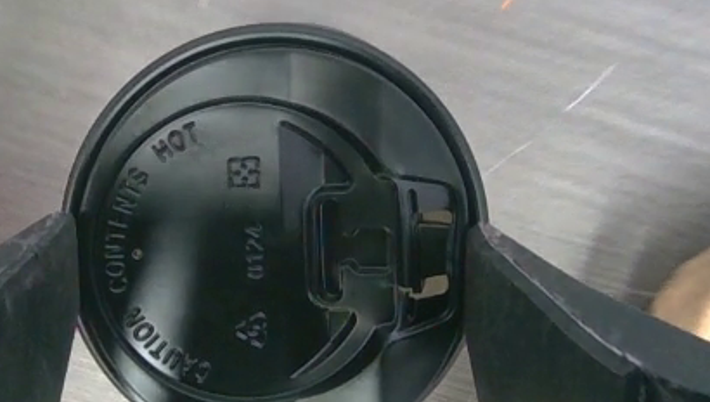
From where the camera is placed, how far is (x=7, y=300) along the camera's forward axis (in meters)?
0.104

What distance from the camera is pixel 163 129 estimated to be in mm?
139

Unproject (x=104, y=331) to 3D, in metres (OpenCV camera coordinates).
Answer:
(-0.048, 0.025, 0.142)

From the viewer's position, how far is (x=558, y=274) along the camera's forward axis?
11.5cm

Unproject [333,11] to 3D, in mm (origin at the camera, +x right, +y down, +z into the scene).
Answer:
(-10, -86, 333)

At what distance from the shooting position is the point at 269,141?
141mm

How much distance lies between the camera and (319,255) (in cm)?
14.2

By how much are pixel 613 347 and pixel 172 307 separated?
0.275ft

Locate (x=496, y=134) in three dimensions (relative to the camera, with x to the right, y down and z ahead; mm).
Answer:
(63, -31, 347)

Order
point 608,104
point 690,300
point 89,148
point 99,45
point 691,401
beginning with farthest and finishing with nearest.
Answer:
point 608,104
point 99,45
point 690,300
point 89,148
point 691,401

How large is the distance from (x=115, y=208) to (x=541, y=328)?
0.080 meters

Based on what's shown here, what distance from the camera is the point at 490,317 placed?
0.130 metres

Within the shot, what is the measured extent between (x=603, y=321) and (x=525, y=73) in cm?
26.4

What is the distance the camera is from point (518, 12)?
34.2cm

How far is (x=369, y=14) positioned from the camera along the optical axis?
335 mm

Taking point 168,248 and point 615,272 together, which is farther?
point 615,272

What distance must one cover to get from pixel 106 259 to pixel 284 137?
4.1 cm

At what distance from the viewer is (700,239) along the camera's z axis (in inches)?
14.22

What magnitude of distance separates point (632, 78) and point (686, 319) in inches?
4.48

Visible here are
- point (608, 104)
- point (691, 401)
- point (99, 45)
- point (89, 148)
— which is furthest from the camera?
point (608, 104)

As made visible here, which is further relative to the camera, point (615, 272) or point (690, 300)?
point (615, 272)

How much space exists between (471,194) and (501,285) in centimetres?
2.8

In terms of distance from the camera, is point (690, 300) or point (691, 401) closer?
point (691, 401)
